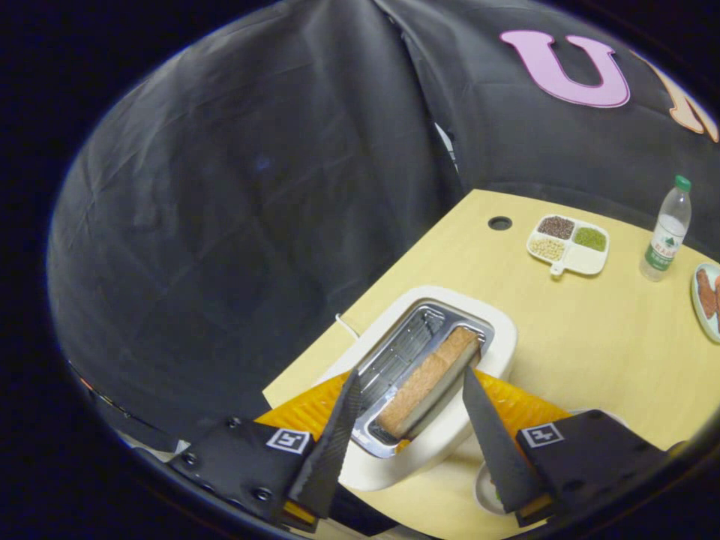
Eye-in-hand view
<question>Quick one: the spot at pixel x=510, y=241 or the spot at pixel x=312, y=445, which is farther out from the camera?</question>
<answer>The spot at pixel x=510, y=241</answer>
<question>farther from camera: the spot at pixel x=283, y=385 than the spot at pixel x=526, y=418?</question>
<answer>Yes</answer>
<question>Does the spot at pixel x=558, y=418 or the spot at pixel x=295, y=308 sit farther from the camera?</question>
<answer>The spot at pixel x=295, y=308</answer>
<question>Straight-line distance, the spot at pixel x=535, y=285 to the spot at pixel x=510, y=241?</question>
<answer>0.136m</answer>
